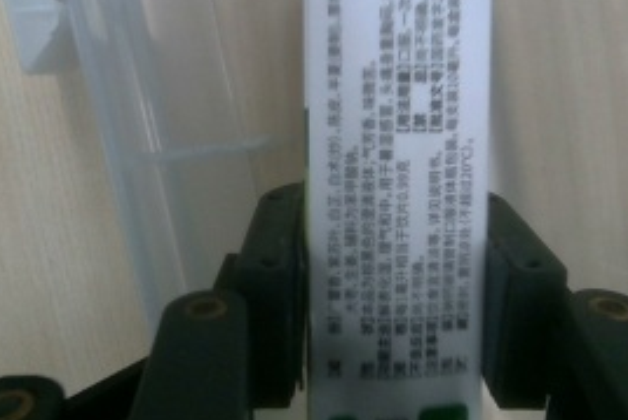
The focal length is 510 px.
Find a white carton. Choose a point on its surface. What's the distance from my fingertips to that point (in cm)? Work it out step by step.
Where the fingertips would meet: at (369, 219), depth ~ 11.2 cm
White carton: at (399, 85), depth ~ 7.9 cm
Ahead = object depth - fingertip depth = 7.9 - 11.2 = -3.3 cm
Right of the fingertips ~ 0.2 cm
Down from the fingertips ~ -2.3 cm
Distance = sqrt(ahead**2 + right**2 + down**2) = sqrt((-3.3)**2 + 0.2**2 + (-2.3)**2) = 4.0 cm
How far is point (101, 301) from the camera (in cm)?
18.5
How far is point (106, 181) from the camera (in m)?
0.179
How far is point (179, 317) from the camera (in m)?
0.067
